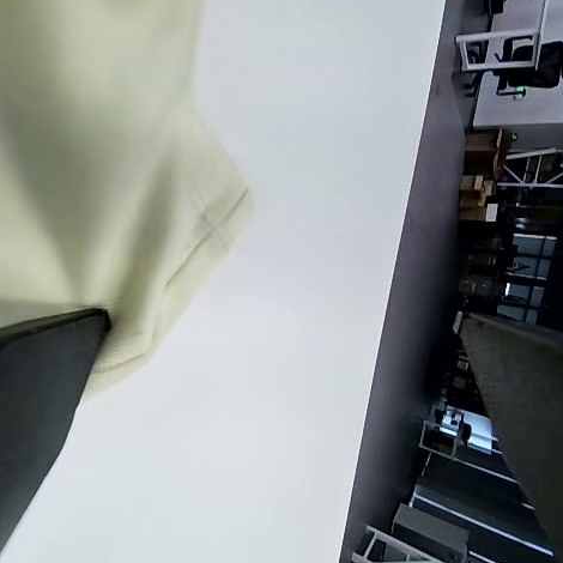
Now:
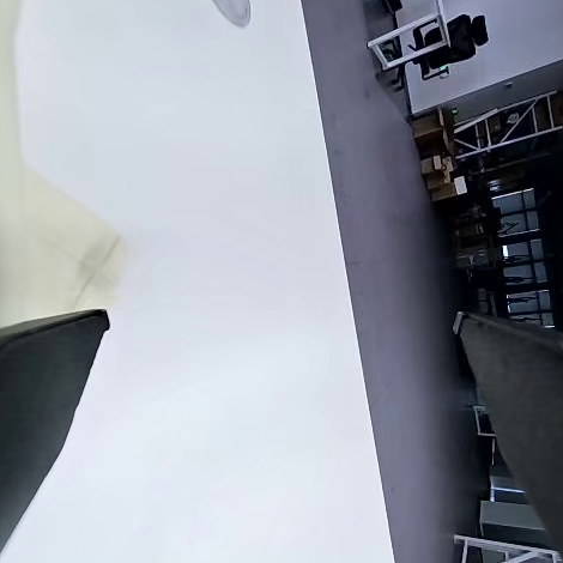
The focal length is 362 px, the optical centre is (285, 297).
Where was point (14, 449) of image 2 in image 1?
on the gripper
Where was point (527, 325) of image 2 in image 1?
on the gripper
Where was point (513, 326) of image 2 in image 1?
on the gripper
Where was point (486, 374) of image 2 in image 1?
on the gripper
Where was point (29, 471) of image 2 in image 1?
on the gripper
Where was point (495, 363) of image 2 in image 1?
on the gripper
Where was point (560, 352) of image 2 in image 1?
on the gripper
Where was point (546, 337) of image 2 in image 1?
on the gripper
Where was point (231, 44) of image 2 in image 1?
out of view
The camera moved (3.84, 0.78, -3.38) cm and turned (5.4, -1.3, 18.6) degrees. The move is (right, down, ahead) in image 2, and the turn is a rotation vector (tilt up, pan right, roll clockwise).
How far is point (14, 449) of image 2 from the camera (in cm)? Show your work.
Match in image 1: it moves with the camera, so can't triangulate
Estimated depth ≈ 6.4 cm
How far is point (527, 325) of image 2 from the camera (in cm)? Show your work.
Match in image 1: it moves with the camera, so can't triangulate
Estimated depth ≈ 7.5 cm
